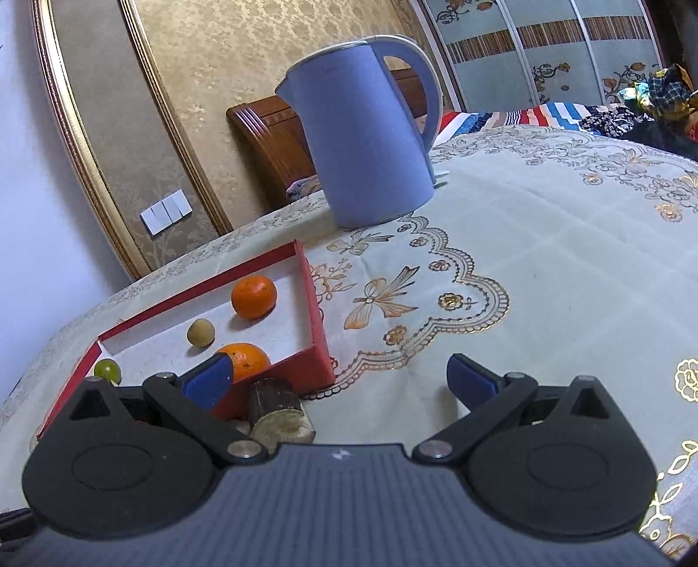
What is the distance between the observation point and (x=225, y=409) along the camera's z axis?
0.19 metres

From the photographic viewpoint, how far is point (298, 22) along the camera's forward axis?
139.9 centimetres

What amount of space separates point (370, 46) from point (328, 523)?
1.462 ft

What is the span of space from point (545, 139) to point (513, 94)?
3078 mm

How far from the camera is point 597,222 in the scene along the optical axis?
8.76 inches

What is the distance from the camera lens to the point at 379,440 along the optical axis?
0.15m

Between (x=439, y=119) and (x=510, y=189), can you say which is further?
(x=439, y=119)

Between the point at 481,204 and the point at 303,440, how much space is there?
0.31 m

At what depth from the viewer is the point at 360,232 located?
39.8 centimetres

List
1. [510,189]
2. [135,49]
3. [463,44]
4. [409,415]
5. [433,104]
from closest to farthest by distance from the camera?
[409,415]
[510,189]
[433,104]
[135,49]
[463,44]

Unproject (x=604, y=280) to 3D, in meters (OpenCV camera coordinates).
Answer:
(0.183, 0.003, 0.169)

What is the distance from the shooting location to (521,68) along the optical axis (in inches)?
94.87

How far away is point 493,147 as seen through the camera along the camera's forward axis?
52.6 centimetres

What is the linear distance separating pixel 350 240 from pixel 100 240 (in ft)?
3.22

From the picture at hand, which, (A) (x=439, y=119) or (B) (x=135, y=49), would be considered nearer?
(A) (x=439, y=119)

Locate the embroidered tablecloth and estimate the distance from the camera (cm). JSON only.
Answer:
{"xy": [545, 271], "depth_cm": 20.6}

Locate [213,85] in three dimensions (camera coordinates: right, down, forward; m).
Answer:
(-0.525, -0.797, 1.117)

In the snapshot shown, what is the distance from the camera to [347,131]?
0.37 m
